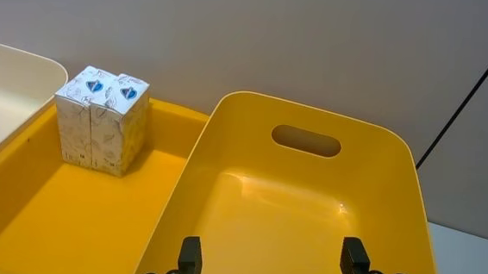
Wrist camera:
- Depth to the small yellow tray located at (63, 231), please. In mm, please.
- About 341 millimeters.
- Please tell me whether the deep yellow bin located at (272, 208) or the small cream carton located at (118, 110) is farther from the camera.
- The deep yellow bin.
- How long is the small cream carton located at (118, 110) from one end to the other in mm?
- About 112 millimeters.
